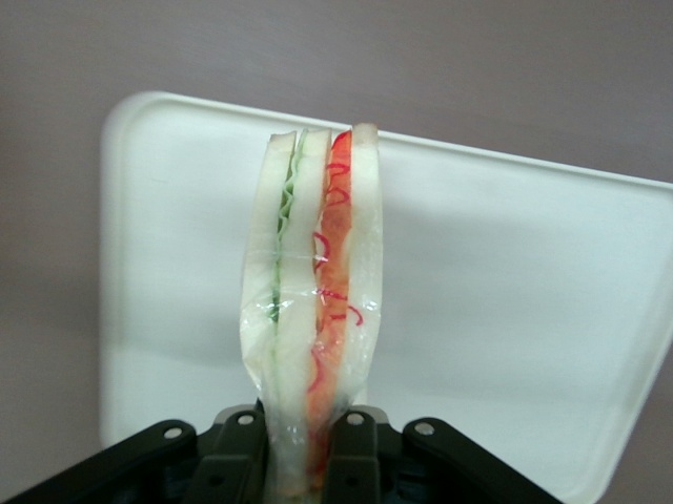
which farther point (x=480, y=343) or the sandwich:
point (x=480, y=343)
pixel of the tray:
(x=506, y=294)
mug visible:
no
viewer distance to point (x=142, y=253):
26.2 cm
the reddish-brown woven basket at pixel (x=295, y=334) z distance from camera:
reddish-brown woven basket not visible
